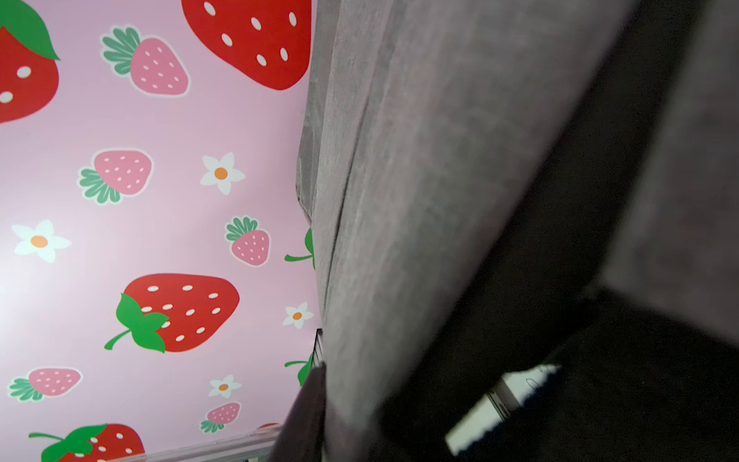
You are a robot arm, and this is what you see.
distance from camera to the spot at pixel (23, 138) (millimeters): 371
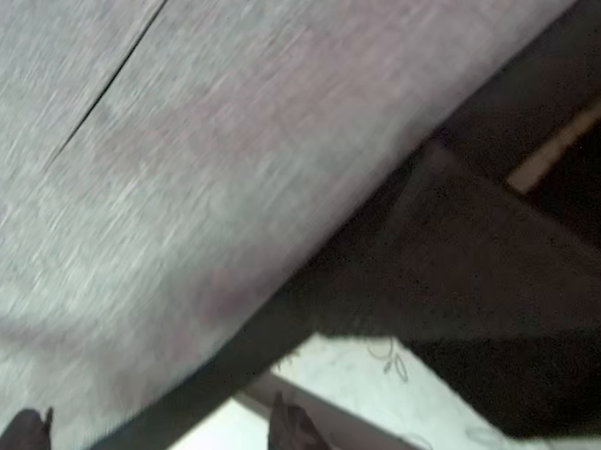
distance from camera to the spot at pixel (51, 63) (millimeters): 139
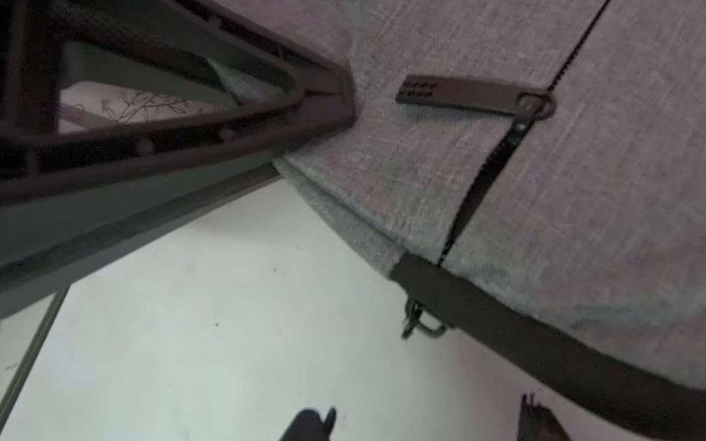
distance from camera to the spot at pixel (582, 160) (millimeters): 87
